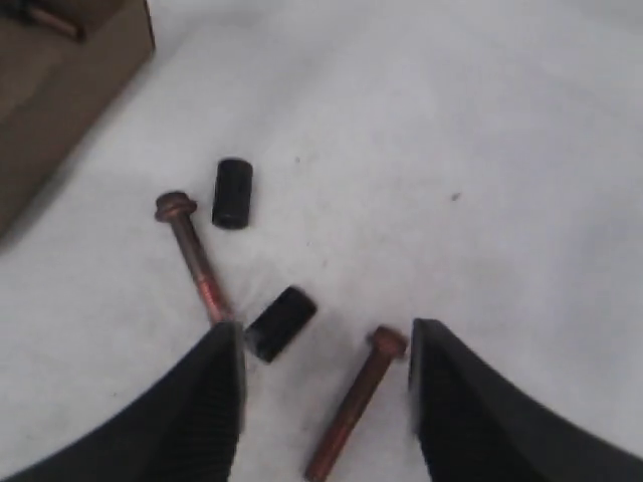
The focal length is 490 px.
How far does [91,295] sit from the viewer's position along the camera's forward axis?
0.214 meters

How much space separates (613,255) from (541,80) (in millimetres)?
106

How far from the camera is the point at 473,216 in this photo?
246mm

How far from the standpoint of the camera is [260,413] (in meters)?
0.202

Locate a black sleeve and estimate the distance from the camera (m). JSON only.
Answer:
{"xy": [282, 321], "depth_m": 0.201}

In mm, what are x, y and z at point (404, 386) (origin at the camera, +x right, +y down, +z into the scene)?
(35, 71, 211)

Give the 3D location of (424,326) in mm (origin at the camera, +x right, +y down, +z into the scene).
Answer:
(23, 24, 111)

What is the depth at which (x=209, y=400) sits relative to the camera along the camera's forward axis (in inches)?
3.60

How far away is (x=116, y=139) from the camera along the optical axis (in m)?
0.243

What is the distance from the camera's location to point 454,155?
25.9 centimetres

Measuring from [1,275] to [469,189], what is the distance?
0.716 feet

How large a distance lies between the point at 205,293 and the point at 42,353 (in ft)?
0.225

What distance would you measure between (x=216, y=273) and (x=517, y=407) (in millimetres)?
163

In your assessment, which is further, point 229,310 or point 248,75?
point 248,75

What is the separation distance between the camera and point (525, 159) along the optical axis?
26.2cm

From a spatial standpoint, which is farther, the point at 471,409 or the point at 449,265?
the point at 449,265

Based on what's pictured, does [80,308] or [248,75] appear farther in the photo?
[248,75]

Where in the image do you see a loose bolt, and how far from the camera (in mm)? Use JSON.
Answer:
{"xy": [352, 412], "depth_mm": 196}

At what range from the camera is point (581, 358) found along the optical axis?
224mm
